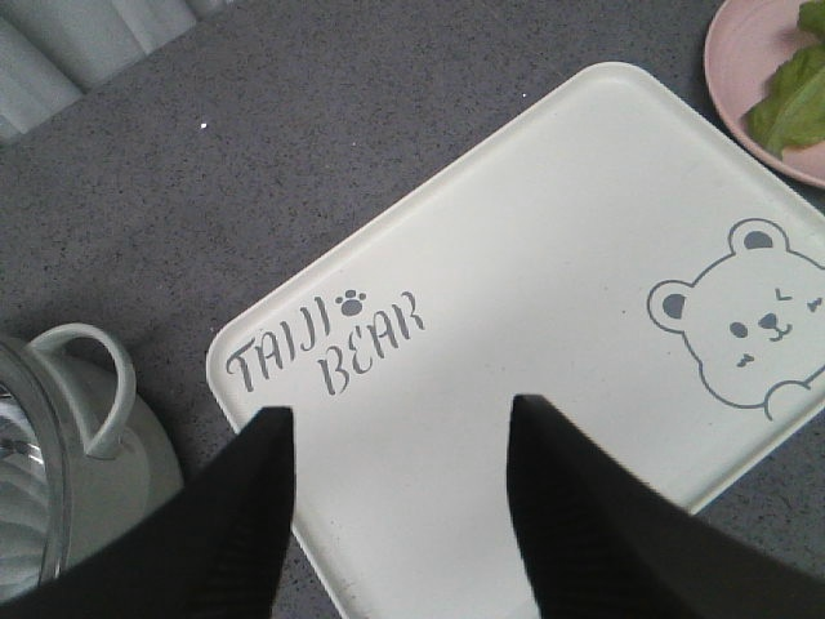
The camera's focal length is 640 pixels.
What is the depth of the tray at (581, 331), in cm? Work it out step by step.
Physical size ≈ 37.7 cm
Endpoints: (296, 535), (785, 186)
Size in the image = sqrt((785 - 296)^2 + (535 - 186)^2) = 601 px
Distance = focal length * physical size / size in the image = 640 * 37.7 / 601 = 40.1 cm
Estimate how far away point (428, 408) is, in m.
0.407
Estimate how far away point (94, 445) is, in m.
0.306
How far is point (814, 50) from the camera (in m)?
0.440
